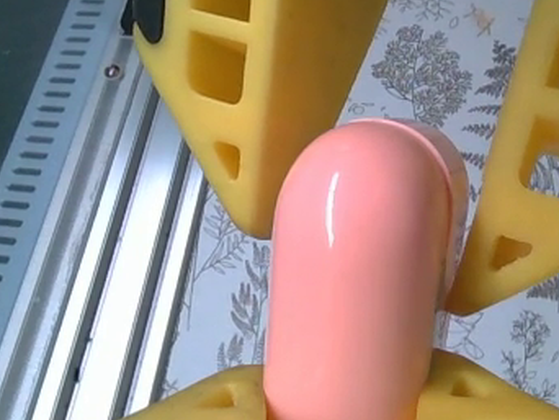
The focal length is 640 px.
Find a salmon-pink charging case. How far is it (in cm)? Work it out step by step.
Location: (371, 213)
Opposite edges: (269, 321), (432, 346)
Size in pixels = sqrt((432 - 269)^2 + (346 - 321)^2) = 165 px
Real size ≈ 2.0 cm
Depth = focal length * real size / size in pixels = 640 * 2.0 / 165 = 7.8 cm
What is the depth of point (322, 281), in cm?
7.4
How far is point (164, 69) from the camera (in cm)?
10.0
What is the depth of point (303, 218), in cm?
7.6
